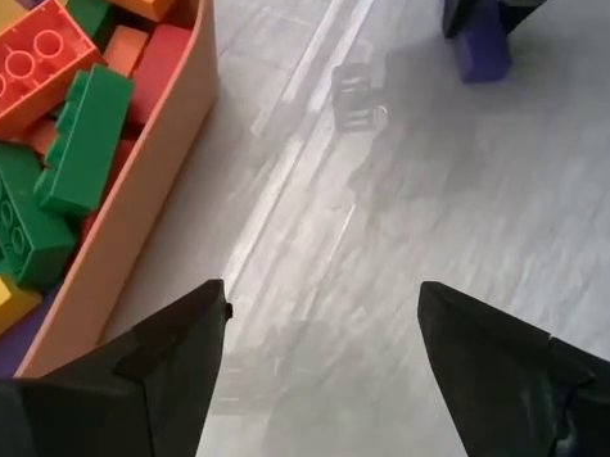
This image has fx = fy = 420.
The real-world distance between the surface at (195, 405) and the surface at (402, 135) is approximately 0.21 m.
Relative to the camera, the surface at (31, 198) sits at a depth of 0.18 m.
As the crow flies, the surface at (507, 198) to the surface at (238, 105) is 0.17 m.
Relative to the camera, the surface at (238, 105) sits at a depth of 0.25 m.
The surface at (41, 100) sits 0.19 m from the camera.
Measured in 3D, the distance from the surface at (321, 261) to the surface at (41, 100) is 0.16 m.
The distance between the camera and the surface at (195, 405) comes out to 0.08 m.
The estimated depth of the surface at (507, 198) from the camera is 0.24 m.
